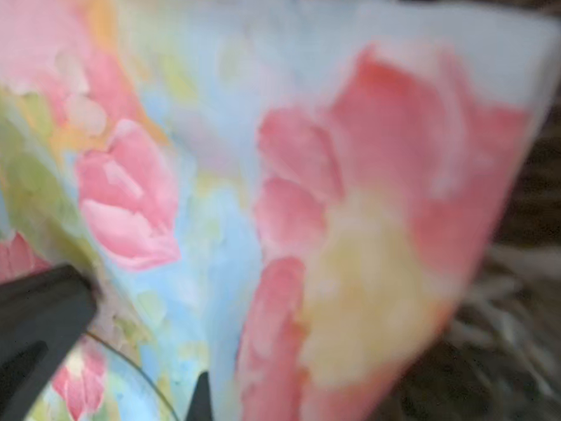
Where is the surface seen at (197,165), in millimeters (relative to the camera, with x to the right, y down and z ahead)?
(-16, -8, 79)

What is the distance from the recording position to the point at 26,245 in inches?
5.43

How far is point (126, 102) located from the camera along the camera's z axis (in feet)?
0.263

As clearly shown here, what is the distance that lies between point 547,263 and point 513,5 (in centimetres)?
3.7

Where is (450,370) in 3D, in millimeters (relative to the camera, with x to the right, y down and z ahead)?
(31, 27, 88)

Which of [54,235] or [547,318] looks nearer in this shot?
[547,318]

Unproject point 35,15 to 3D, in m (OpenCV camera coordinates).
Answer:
(-0.051, -0.038, 0.079)

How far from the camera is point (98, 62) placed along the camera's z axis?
78 mm

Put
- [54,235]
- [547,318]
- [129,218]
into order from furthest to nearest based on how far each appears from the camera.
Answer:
[54,235] → [129,218] → [547,318]

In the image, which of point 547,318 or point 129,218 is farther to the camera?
point 129,218

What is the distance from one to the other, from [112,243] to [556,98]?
0.093 m

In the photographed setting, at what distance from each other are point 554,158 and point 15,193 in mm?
142

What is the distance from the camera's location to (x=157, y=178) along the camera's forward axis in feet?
0.288

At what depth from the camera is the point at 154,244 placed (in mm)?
97

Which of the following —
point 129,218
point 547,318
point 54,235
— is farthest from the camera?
point 54,235

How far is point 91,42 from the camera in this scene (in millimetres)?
75

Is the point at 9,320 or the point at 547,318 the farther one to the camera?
the point at 9,320

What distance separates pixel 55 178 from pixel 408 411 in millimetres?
100

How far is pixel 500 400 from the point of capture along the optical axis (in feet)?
0.280

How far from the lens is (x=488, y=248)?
0.076 m

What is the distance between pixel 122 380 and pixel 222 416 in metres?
0.071

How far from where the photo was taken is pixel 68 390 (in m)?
0.159

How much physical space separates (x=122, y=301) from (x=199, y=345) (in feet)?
0.098
